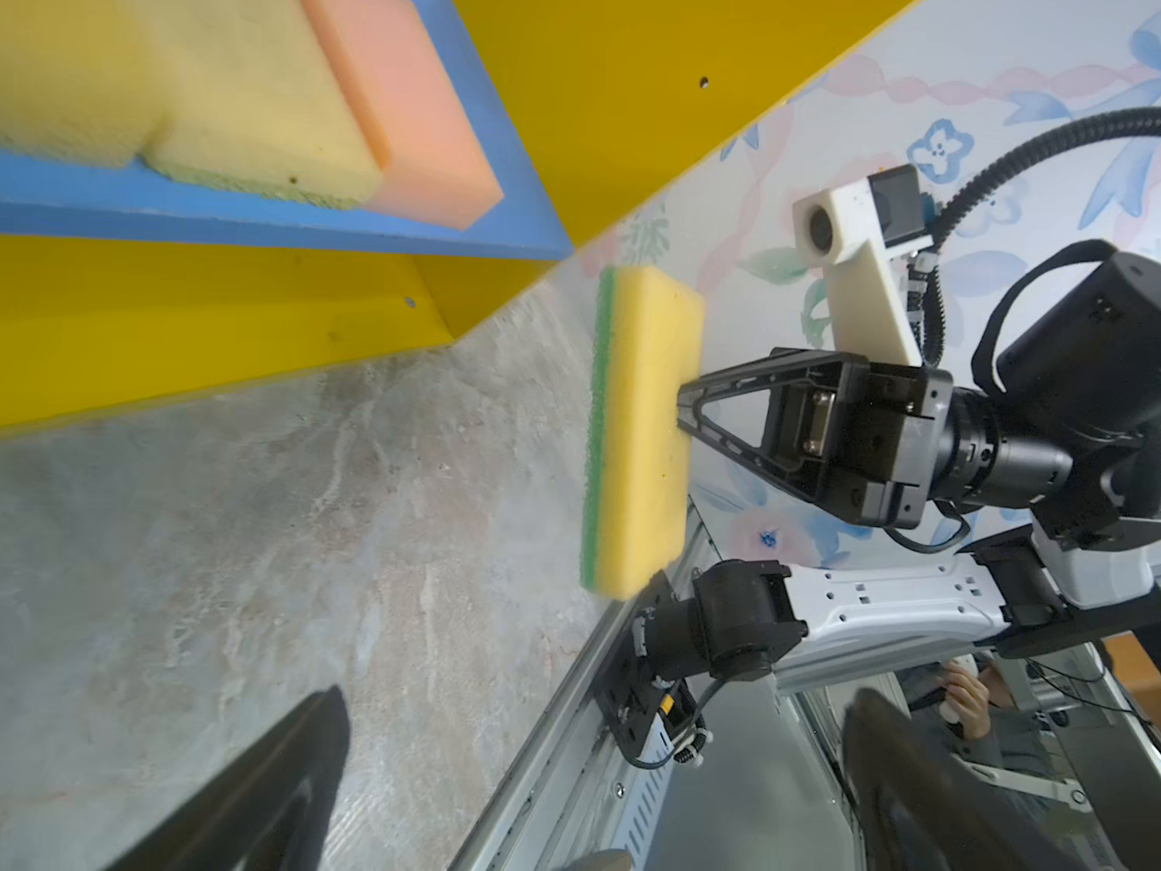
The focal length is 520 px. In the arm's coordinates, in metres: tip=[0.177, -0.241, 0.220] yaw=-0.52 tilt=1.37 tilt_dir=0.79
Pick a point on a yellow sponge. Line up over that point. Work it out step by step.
Yellow sponge: pixel (649, 309)
Going straight down, the gripper lands at: (124, 846)
Gap right in the image ≈ 0.018 m
Gap up in the image ≈ 0.129 m
Image right, in the arm's axes = (cos(yaw), sin(yaw)) = (cos(-0.52), sin(-0.52)) = (0.868, -0.497)
Image up, in the arm's axes = (-sin(yaw), cos(yaw)) = (0.497, 0.868)
Move = gap right × image right + gap up × image up = 0.018 × (0.868, -0.497) + 0.129 × (0.497, 0.868) = (0.080, 0.103) m
New position = tip + move = (0.177, -0.241) + (0.080, 0.103) = (0.257, -0.138) m
Length of the move = √(0.080² + 0.103²) = 0.130 m
Lined up before the move (within 0.02 m)? 0.130 ≥ 0.02, so no
